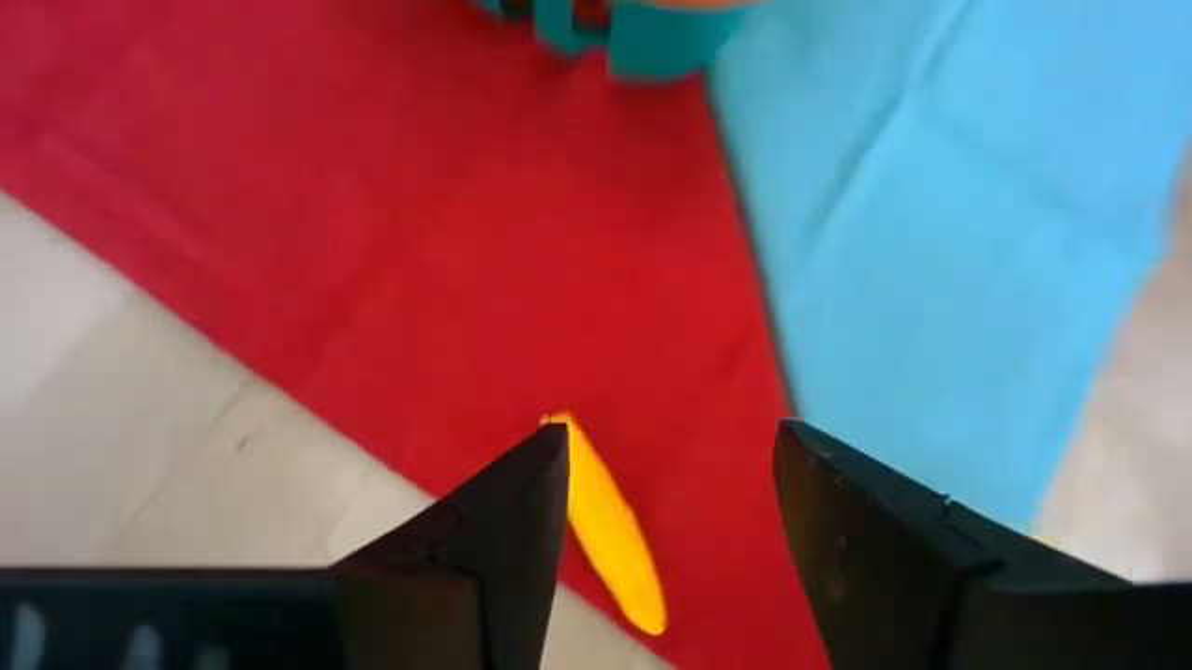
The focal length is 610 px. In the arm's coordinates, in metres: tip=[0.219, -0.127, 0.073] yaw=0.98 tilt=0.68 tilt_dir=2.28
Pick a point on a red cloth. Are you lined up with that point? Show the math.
Red cloth: pixel (423, 213)
Going straight down, the gripper lands at: (585, 479)
Offset right in the picture ≈ -0.054 m
Offset up in the picture ≈ 0.086 m
Picture right, in the arm's axes = (cos(yaw), sin(yaw)) = (cos(0.98), sin(0.98)) = (0.557, 0.830)
Picture up, in the arm's axes = (-sin(yaw), cos(yaw)) = (-0.830, 0.557)
Move = offset right × picture right + offset up × picture up = -0.054 × (0.557, 0.830) + 0.086 × (-0.830, 0.557) = (-0.101, 0.003) m
Target = tip + move = (0.219, -0.127) + (-0.101, 0.003) = (0.118, -0.124) m
Distance to move = √((-0.101)² + 0.003²) = 0.101 m
Lined up (within 0.02 m)? 0.101 ≥ 0.02, so no
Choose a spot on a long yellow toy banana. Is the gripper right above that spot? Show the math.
Long yellow toy banana: pixel (602, 518)
Going straight down, the gripper lands at: (585, 479)
Offset right in the picture ≈ 0.004 m
Offset up in the picture ≈ -0.010 m
Picture right, in the arm's axes = (cos(yaw), sin(yaw)) = (cos(0.98), sin(0.98)) = (0.557, 0.830)
Picture up, in the arm's axes = (-sin(yaw), cos(yaw)) = (-0.830, 0.557)
Move = offset right × picture right + offset up × picture up = 0.004 × (0.557, 0.830) + (-0.010) × (-0.830, 0.557) = (0.011, -0.002) m
Target = tip + move = (0.219, -0.127) + (0.011, -0.002) = (0.230, -0.129) m
Distance to move = √(0.011² + (-0.002)²) = 0.011 m
Lined up (within 0.02 m)? 0.011 < 0.02, so yes
